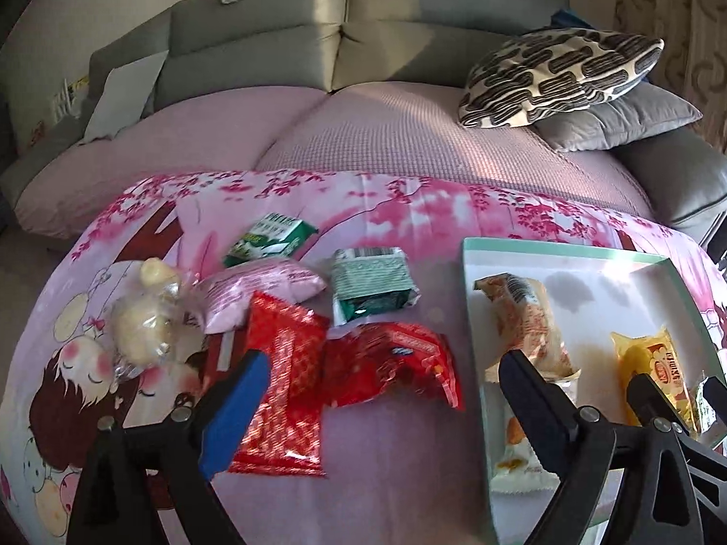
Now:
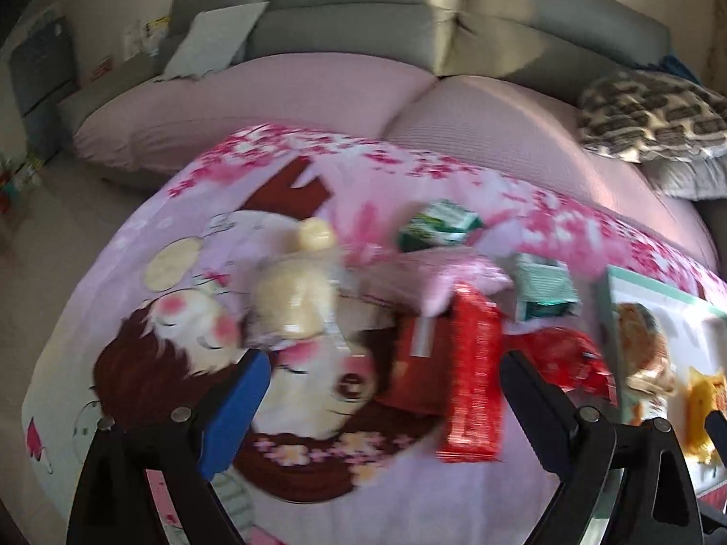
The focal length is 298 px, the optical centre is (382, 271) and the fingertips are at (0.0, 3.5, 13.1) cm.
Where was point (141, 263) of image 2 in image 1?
[52, 320]
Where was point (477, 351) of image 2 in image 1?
[276, 360]
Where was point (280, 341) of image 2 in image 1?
[131, 370]
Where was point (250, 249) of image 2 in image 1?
[117, 295]
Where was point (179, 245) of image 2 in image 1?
[75, 300]
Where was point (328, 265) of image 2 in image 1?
[156, 299]
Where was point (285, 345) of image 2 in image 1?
[137, 372]
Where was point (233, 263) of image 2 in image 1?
[106, 309]
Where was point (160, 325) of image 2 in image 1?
[64, 369]
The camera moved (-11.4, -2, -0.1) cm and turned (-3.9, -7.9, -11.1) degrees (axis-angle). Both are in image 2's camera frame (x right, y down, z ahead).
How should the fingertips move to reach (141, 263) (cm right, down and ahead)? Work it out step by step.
In image 1: (52, 320)
Lens distortion: too large to triangulate
Depth ≈ 22.5 cm
Right of the camera ≈ -24.1 cm
Down from the camera ≈ -0.8 cm
Offset = (right, down, depth) − fingertips = (-24.1, -0.8, 22.5) − (0.0, 3.5, 13.1) = (-24.1, -4.3, 9.4) cm
If I closed now, would that point be between the fingertips? no
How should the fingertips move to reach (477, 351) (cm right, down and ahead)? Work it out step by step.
In image 1: (276, 360)
Lens distortion: too large to triangulate
Depth ≈ 17.9 cm
Right of the camera ≈ 6.1 cm
Down from the camera ≈ 5.2 cm
Offset = (right, down, depth) − fingertips = (6.1, 5.2, 17.9) − (0.0, 3.5, 13.1) = (6.1, 1.7, 4.8) cm
If I closed now, would that point be between the fingertips? no
